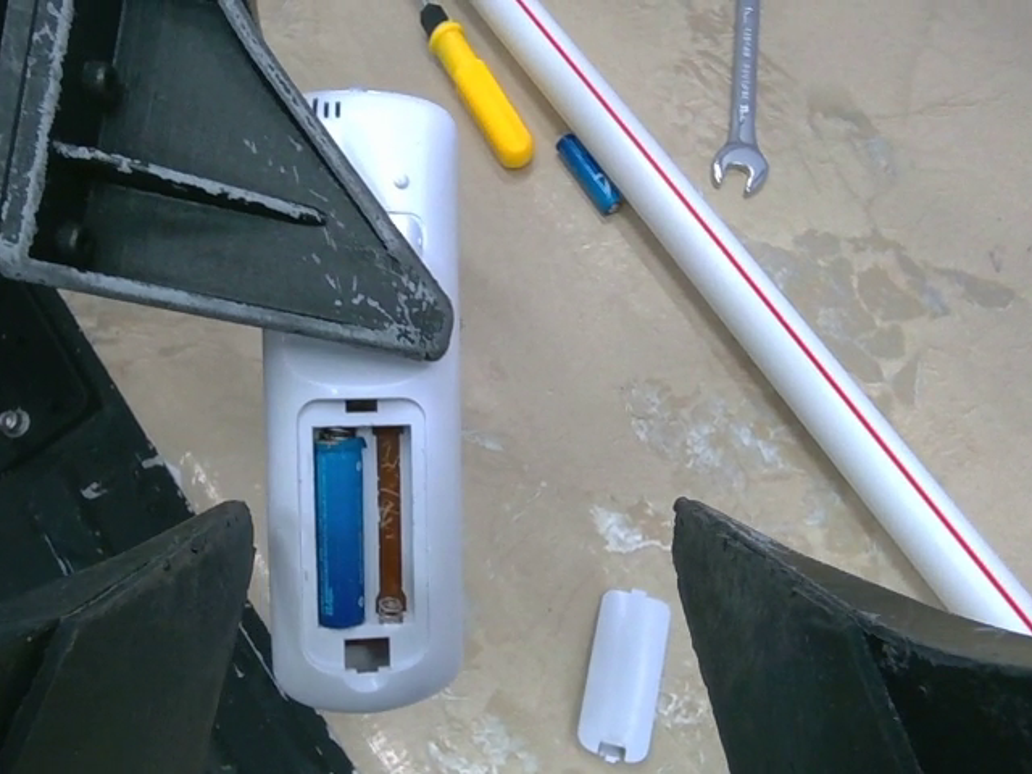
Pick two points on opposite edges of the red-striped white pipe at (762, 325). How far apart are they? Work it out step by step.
Real span ~ 2.4 cm
Edge pixels: (740, 344), (789, 304)
Span in the image = sqrt((789 - 740)**2 + (344 - 304)**2) = 63 px
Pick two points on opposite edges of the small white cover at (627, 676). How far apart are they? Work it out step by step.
Real span ~ 2.7 cm
Edge pixels: (589, 670), (659, 681)
Span in the image = sqrt((659 - 589)**2 + (681 - 670)**2) = 71 px
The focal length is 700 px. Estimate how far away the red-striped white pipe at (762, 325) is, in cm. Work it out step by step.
Distance from the camera = focal length * real span / span in the image = 700 * 2.4 / 63 = 26.7 cm
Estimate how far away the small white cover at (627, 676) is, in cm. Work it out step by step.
Distance from the camera = focal length * real span / span in the image = 700 * 2.7 / 71 = 26.6 cm
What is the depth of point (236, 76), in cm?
13.4
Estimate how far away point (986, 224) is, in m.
0.306
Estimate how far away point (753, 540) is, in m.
0.114
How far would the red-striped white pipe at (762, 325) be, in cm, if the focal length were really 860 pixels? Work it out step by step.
Distance from the camera = focal length * real span / span in the image = 860 * 2.4 / 63 = 32.8 cm
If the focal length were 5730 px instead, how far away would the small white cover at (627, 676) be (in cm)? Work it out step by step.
Distance from the camera = focal length * real span / span in the image = 5730 * 2.7 / 71 = 217.9 cm
